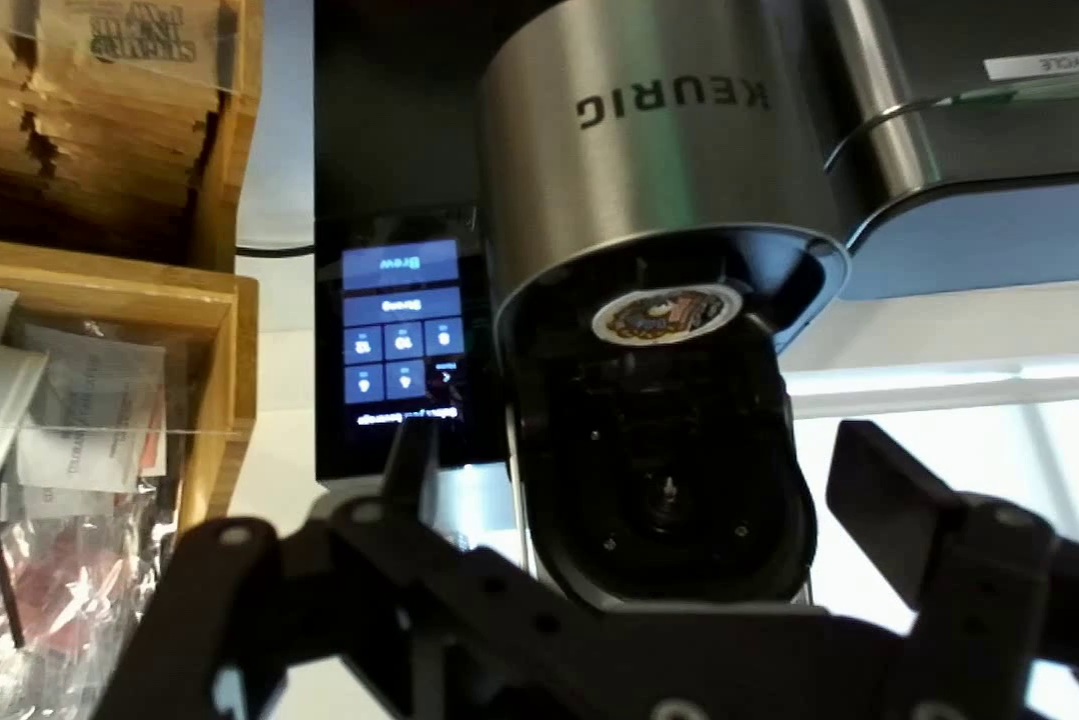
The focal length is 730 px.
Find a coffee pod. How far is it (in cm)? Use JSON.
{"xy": [666, 314], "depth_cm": 26.0}
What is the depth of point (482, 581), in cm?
9.1
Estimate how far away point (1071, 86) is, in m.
0.36
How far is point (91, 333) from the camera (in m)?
0.26
